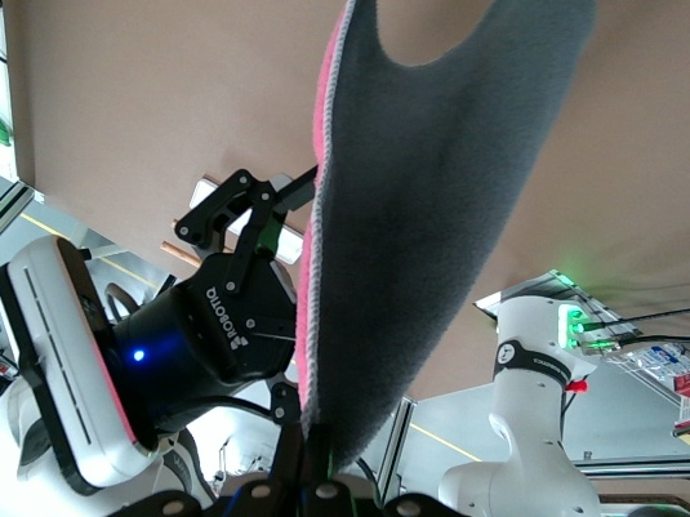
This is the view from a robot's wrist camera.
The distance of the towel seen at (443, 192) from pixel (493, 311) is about 0.812 meters.
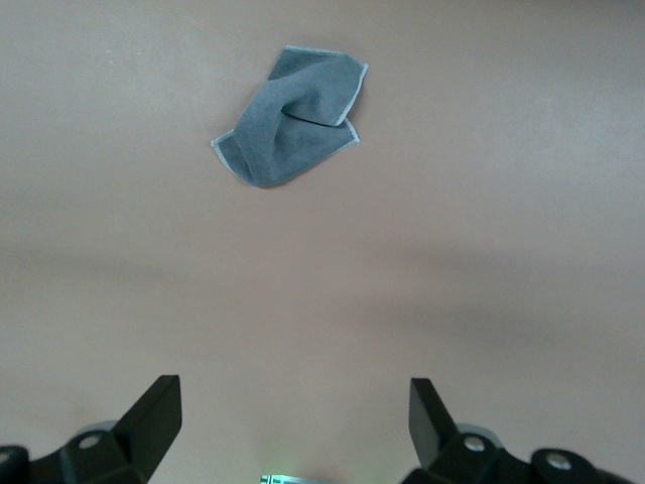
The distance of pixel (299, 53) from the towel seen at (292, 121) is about 0.088 meters.
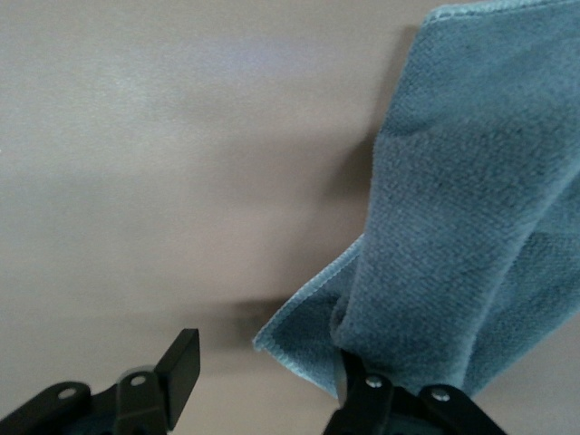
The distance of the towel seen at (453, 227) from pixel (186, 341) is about 0.111 meters.
